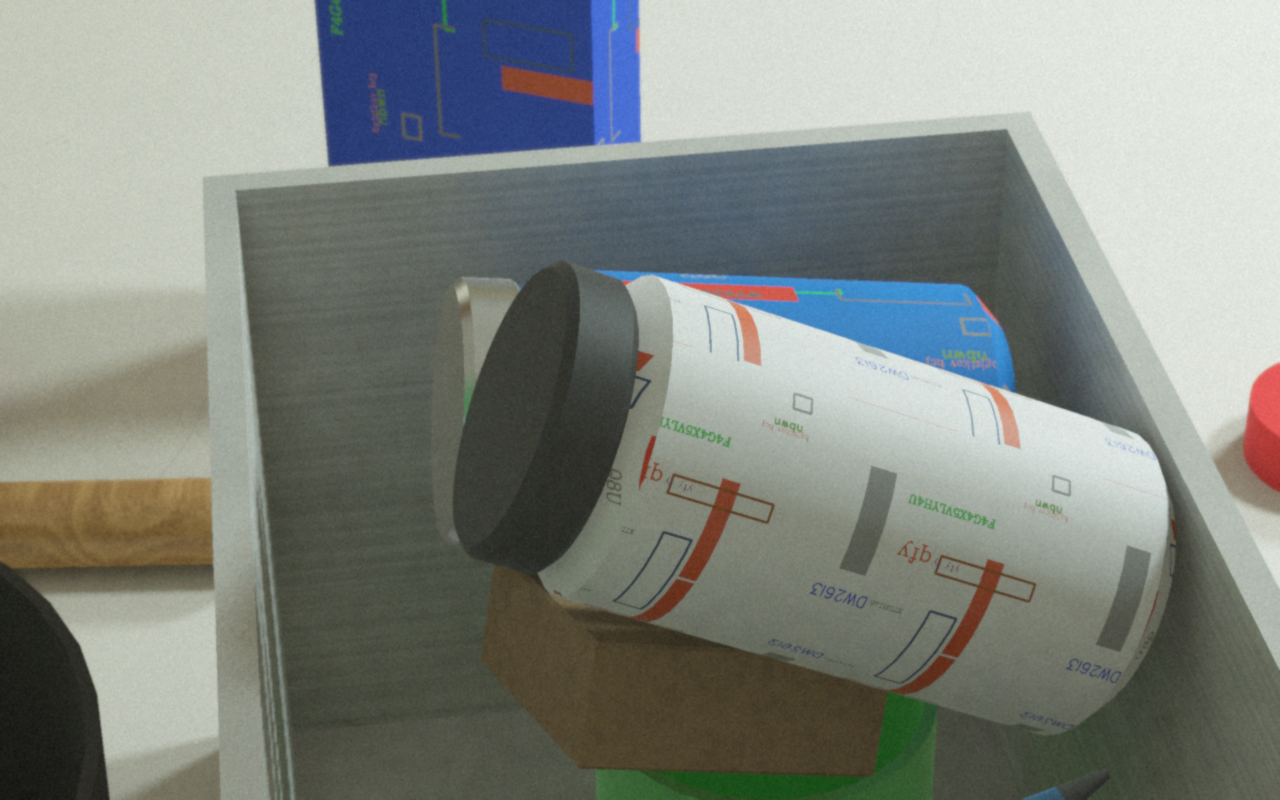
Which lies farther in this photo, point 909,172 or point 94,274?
point 94,274

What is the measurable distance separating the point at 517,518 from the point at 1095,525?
0.377 feet

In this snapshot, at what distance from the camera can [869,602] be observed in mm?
552

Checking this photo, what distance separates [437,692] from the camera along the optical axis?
76.8 centimetres

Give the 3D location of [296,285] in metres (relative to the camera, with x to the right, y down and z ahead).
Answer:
(-0.082, -0.027, 0.691)

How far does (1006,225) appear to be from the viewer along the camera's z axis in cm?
70.3

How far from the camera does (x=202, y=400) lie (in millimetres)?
904

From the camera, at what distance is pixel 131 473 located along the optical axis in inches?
34.34

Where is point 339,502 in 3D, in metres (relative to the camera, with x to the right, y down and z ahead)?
(-0.076, 0.026, 0.729)

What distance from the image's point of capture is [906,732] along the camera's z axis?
0.676 meters

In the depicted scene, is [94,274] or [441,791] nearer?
[441,791]

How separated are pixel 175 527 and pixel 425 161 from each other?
0.594ft

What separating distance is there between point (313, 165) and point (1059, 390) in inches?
16.74

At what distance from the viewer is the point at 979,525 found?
554mm

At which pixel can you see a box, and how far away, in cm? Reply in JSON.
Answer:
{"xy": [670, 693], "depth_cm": 59.0}

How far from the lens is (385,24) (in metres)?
0.857

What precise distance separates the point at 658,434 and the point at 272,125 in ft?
1.789

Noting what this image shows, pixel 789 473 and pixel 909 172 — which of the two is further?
pixel 909 172
